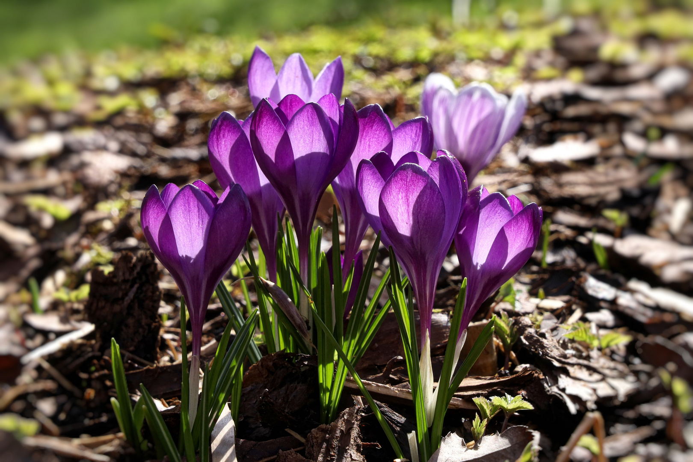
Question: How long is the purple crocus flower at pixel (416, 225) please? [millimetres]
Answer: 87mm

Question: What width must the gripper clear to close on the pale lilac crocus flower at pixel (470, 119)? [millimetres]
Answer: 44mm

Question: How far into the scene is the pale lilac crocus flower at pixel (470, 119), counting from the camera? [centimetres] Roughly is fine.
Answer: 35cm

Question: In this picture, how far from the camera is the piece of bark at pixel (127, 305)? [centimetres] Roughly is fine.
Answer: 35cm

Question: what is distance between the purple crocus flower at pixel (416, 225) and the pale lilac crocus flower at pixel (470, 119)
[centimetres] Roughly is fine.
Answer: 11cm

